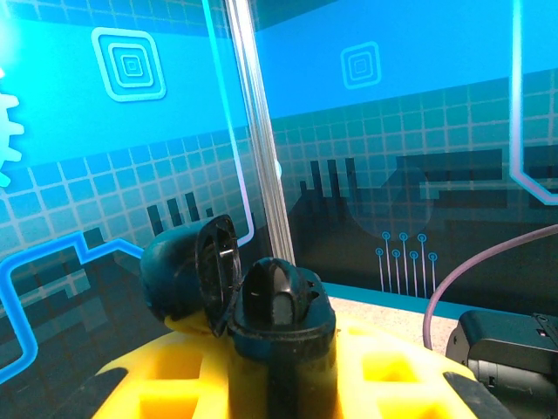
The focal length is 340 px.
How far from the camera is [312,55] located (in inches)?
27.17

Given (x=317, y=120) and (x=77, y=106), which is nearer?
(x=77, y=106)

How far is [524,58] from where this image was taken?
1.629 ft

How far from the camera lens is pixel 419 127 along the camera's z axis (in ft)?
2.010

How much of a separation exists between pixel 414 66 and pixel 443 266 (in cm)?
38.0

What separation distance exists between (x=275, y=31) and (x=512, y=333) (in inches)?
27.58

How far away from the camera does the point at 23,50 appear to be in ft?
1.496

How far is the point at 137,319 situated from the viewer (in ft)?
1.923

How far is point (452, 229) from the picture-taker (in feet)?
2.081

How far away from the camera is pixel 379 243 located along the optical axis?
73.4cm

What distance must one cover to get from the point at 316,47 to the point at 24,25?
1.581 ft

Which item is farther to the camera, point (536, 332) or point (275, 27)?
point (275, 27)

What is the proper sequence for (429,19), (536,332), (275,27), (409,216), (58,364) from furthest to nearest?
(275,27), (409,216), (429,19), (58,364), (536,332)

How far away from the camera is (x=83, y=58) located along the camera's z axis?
0.515 meters

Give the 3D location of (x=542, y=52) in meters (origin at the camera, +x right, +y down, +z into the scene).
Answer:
(0.379, -0.224, 0.483)

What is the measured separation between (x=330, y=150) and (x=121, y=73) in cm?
42.3

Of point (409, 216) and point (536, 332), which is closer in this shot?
point (536, 332)

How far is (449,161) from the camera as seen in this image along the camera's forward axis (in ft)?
1.974

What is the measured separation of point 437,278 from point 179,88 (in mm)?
633

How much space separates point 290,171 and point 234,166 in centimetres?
13.7

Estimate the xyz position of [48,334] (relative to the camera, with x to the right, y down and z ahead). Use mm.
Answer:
(-329, 179, 479)

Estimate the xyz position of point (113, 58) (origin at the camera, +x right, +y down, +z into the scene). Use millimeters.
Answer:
(-271, -247, 552)

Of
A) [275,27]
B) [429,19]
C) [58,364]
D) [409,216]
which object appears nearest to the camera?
[58,364]
